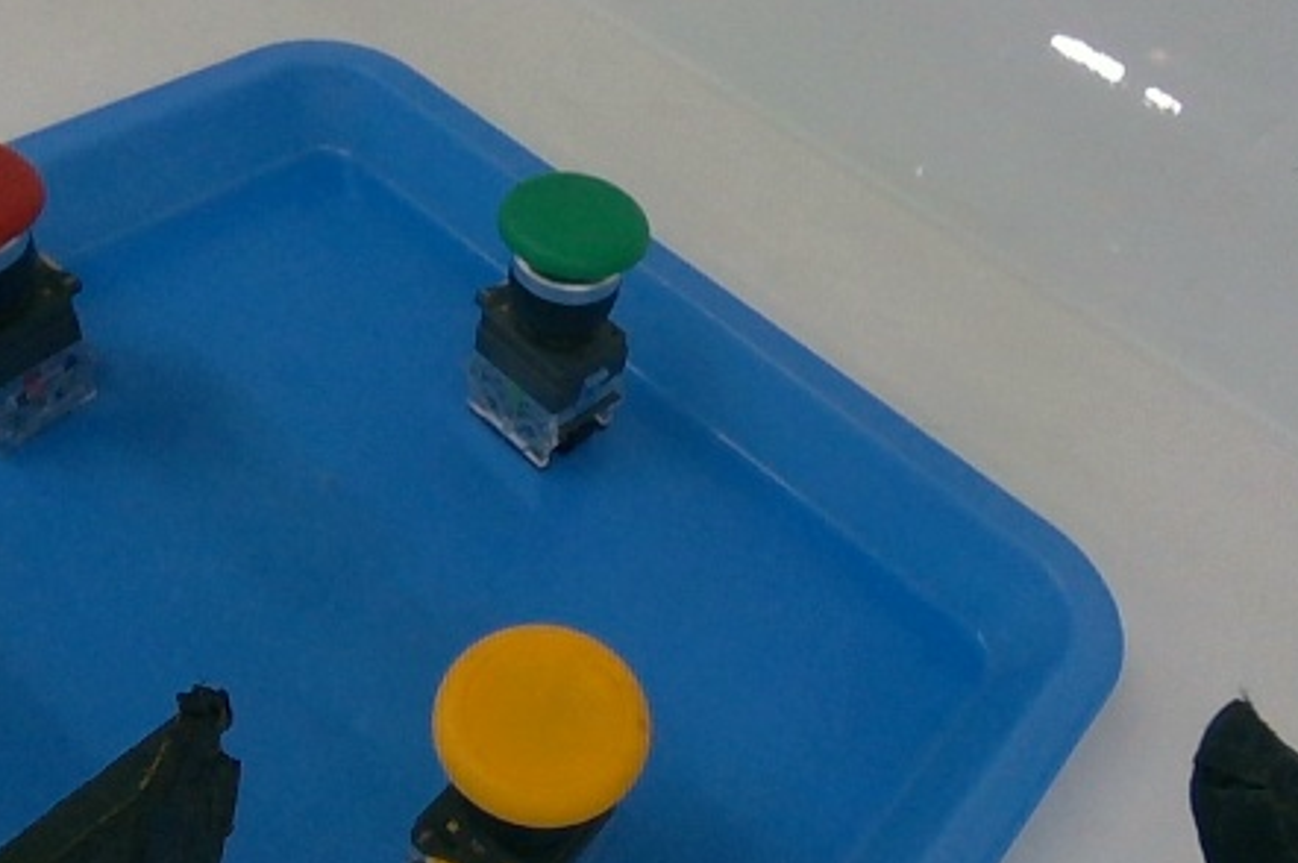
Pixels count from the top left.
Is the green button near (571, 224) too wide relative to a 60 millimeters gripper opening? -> no
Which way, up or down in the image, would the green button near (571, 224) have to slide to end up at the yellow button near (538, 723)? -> down
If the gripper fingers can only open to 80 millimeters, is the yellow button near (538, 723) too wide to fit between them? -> no
